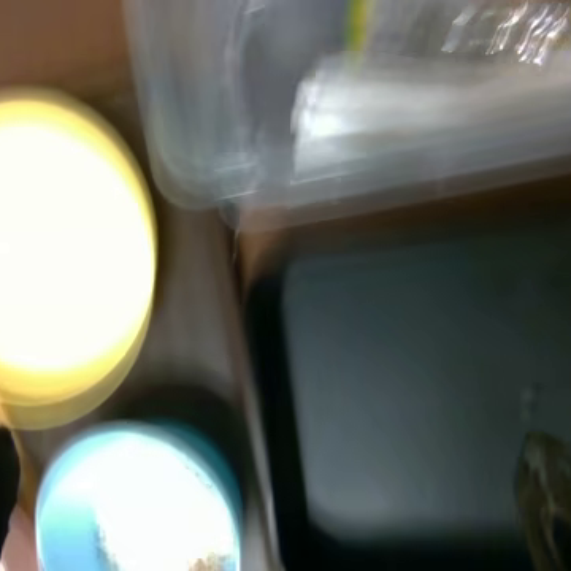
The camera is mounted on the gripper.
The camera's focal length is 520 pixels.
**need to line up on the light blue bowl seen at x=140, y=494, how much each way
A) right 7.5cm, up 17.8cm
B) left 7.5cm, down 17.8cm
C) left 7.5cm, up 17.8cm
D) right 7.5cm, down 17.8cm**
B)

**remaining gripper advance to the light blue bowl seen at x=140, y=494?
A) 26.5cm
B) 6.0cm
C) 9.8cm
D) 16.1cm**
D)

